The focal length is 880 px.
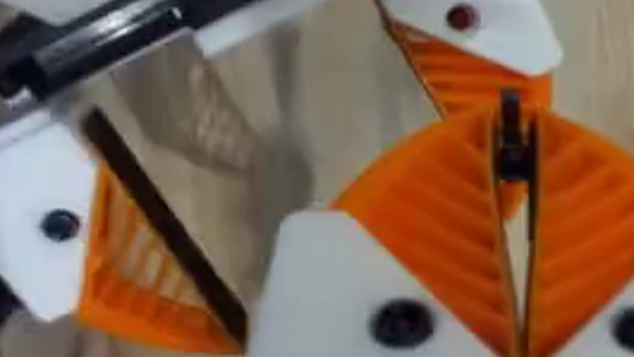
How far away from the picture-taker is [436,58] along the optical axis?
253 mm

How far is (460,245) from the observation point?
0.164 meters

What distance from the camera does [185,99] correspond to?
1.456 feet

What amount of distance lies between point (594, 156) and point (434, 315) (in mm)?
53

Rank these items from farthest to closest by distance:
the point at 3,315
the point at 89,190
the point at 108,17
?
the point at 3,315, the point at 89,190, the point at 108,17

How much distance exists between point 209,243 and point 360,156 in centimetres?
8.8

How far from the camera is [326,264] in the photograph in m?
0.155

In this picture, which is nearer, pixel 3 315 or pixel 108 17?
pixel 108 17

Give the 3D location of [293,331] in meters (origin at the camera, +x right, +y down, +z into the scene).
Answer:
(-0.003, 0.024, 0.143)

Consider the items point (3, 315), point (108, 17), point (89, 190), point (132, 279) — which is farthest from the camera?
point (3, 315)

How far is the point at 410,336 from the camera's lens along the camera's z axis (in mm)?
145

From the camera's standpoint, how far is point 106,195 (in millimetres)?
267

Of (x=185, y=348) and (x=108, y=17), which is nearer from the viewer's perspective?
(x=108, y=17)

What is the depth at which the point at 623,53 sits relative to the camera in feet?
1.403

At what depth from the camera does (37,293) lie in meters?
0.274

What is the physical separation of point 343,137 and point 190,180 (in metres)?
0.078

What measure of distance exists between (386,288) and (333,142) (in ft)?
0.996

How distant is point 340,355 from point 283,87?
1.021ft

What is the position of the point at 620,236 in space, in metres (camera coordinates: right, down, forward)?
(0.056, 0.011, 0.157)

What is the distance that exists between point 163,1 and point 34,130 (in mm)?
56

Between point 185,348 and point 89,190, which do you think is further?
point 185,348

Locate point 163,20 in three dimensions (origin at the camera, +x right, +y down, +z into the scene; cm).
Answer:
(-3.8, -4.1, 23.4)

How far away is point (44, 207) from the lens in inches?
10.40
